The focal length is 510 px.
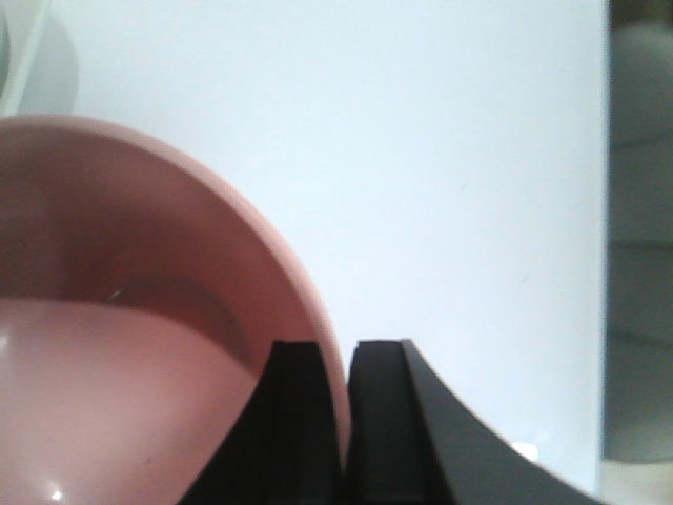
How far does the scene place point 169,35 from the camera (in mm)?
355

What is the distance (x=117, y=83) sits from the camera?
0.336 metres

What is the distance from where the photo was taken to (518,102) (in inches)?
18.98

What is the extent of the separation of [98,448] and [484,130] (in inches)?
15.79

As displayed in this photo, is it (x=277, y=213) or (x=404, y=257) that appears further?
(x=404, y=257)

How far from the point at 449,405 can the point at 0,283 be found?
131mm

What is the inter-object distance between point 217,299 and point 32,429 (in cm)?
6.2

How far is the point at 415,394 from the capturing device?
0.293ft

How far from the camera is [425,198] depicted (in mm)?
429

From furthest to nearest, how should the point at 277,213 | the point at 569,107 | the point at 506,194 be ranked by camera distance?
1. the point at 569,107
2. the point at 506,194
3. the point at 277,213

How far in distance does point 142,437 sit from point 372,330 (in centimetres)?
25.6

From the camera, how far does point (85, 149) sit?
12.9 centimetres

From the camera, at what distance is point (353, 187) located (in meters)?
0.401

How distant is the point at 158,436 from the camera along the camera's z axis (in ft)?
0.504

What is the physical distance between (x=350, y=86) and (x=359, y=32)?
48mm

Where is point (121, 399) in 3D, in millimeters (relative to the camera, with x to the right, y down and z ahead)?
(-66, 47, 156)

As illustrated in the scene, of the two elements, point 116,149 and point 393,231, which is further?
point 393,231

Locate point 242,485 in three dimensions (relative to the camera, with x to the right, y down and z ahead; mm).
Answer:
(-13, 33, 70)

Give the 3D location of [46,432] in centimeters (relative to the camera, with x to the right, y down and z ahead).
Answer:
(-8.4, 5.5, 14.9)

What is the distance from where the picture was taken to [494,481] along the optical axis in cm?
6.7

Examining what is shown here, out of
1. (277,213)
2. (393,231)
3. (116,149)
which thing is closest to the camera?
(116,149)

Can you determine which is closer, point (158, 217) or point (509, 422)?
point (158, 217)
